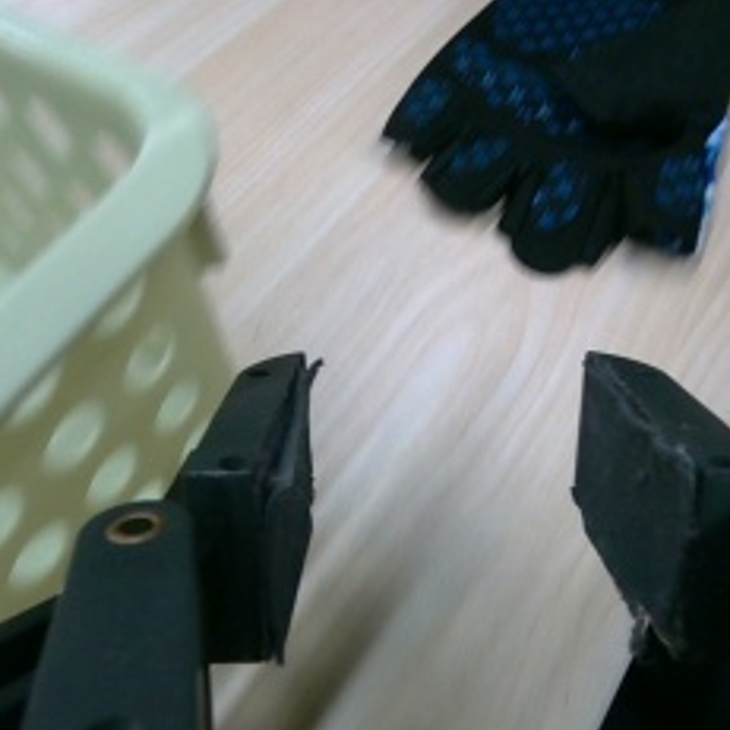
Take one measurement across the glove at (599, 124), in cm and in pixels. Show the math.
Real size ≈ 9.1 cm
Endpoints: (387, 124), (725, 124)
Size in pixels = 725 − 387 = 338 px
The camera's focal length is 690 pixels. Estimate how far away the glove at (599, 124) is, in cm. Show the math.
Depth = focal length × real size / size in pixels = 690 × 9.1 / 338 = 18.6 cm
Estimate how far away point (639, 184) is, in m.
0.172
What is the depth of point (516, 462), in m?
0.145
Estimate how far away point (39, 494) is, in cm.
9.3
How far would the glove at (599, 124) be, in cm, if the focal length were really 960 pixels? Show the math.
Depth = focal length × real size / size in pixels = 960 × 9.1 / 338 = 25.8 cm
